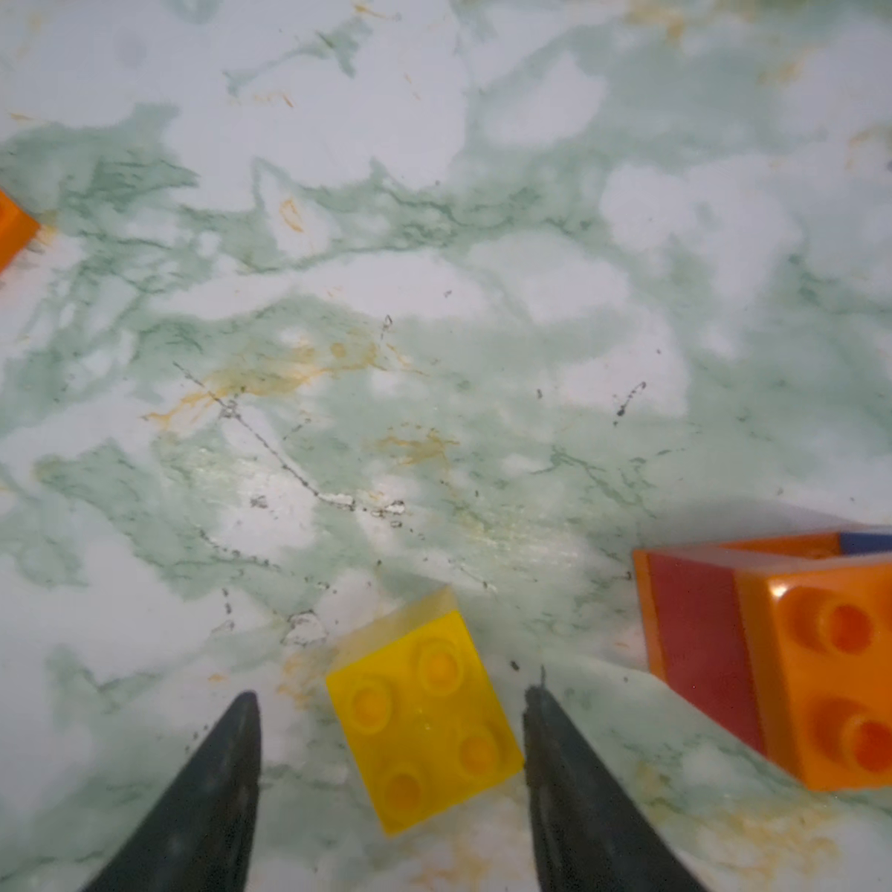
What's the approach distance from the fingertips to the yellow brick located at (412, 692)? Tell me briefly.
Approx. 0.01 m.

